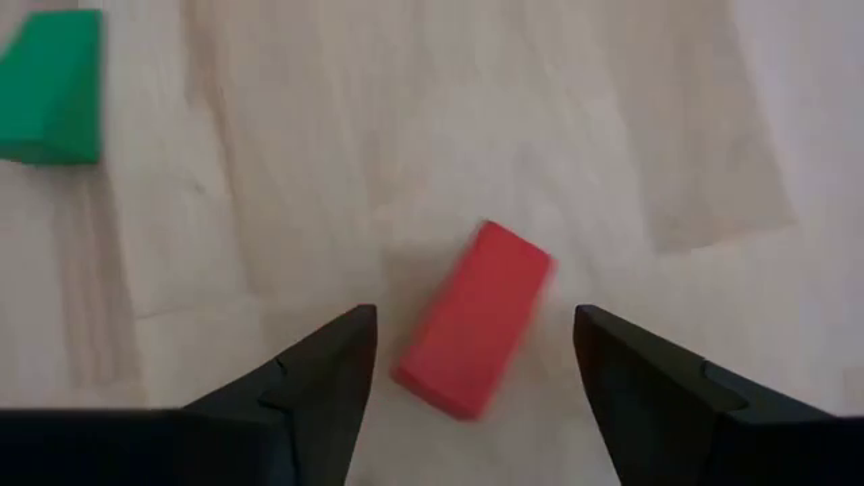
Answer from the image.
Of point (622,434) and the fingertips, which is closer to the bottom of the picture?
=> point (622,434)
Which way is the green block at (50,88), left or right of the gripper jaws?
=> left
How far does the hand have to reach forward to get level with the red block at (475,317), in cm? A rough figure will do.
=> 2 cm
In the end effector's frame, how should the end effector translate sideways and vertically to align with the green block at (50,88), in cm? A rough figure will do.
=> left 14 cm / up 5 cm
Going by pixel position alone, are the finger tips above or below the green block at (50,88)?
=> below
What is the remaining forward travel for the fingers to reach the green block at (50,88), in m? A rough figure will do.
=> 0.06 m
